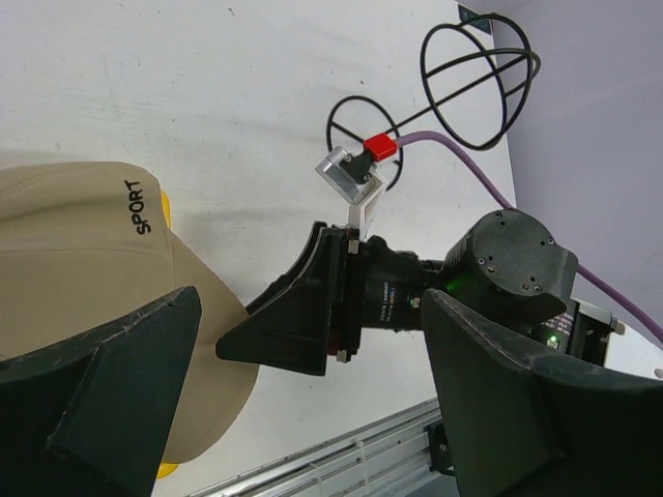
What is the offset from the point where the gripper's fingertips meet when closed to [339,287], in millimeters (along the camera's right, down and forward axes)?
(16, 7, 126)

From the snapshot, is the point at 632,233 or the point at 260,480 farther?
the point at 632,233

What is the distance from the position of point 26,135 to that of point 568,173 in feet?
2.813

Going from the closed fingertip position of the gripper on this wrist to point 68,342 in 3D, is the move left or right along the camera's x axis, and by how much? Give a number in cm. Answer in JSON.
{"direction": "left", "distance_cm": 5.4}

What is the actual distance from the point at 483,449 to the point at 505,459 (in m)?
0.012

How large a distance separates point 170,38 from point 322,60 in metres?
0.208

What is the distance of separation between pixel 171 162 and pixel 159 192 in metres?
0.132

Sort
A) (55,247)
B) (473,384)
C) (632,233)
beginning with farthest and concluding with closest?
(632,233), (55,247), (473,384)

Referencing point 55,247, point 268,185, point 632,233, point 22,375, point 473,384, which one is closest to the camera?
point 22,375

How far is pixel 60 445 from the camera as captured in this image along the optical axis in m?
0.074

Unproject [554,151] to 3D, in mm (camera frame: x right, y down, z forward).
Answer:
(461, -201, 804)

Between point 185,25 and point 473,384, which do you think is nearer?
point 473,384

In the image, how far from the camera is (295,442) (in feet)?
1.561

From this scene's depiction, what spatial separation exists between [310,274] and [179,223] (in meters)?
0.211

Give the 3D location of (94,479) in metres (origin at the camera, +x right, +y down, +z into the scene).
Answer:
(-0.049, 0.048, 0.085)

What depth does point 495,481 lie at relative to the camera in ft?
0.280

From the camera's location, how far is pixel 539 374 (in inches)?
2.78

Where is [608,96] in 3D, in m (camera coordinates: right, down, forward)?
(0.515, -0.282, 0.727)

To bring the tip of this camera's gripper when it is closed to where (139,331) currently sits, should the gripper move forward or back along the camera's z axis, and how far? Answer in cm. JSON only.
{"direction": "back", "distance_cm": 4.5}

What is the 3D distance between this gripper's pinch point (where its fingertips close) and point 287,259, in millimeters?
347

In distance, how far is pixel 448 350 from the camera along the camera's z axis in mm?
118

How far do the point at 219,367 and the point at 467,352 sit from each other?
24.9 centimetres

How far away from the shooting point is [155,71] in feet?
1.388

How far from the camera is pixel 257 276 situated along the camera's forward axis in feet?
1.535

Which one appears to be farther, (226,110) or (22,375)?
(226,110)

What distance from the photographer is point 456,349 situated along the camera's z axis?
11.0cm

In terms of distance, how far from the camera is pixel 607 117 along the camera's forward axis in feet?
2.394
